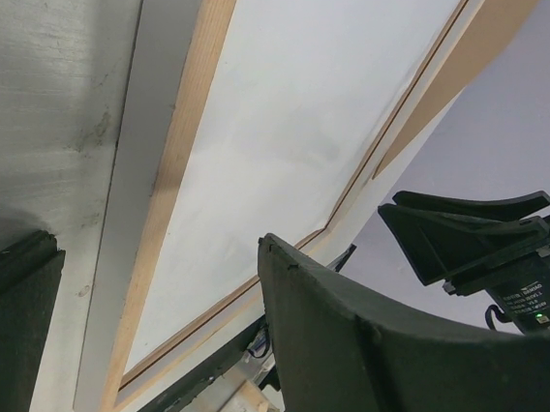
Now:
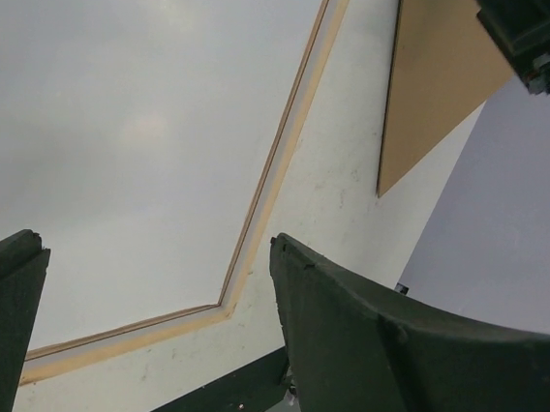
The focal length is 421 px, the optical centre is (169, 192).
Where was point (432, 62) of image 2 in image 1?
[465, 42]
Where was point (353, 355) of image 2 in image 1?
on the gripper
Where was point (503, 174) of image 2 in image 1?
[468, 149]
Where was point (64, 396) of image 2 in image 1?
out of view
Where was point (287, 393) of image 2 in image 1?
[245, 353]
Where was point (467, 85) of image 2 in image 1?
[473, 63]
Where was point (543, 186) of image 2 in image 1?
[503, 165]
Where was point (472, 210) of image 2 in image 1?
[432, 180]
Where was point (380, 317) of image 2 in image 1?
on the gripper
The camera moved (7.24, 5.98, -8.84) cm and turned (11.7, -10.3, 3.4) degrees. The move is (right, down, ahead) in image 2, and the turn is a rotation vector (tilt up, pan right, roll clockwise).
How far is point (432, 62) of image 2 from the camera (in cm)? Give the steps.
Same point in image 1: (465, 42)
Lens distortion: small
Without the rotation = (465, 42) rotated by (-11.7, 10.3, -3.4) degrees = (564, 97)
Shift in x = 564 - 432 = 132 px
Pixels from centre = 564 - 169 = 395 px
Depth = (focal length * move right - pixels from centre * move ahead) / shift = (421 * 7.24 - 395 * (-8.84)) / 132 = (3048.04 - (-3491.8)) / 132 = 6539.84 / 132 = 49.5 cm
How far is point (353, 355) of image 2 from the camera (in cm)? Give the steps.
Same point in image 1: it moves with the camera, so can't triangulate
Depth by eye ≈ 8.0 cm
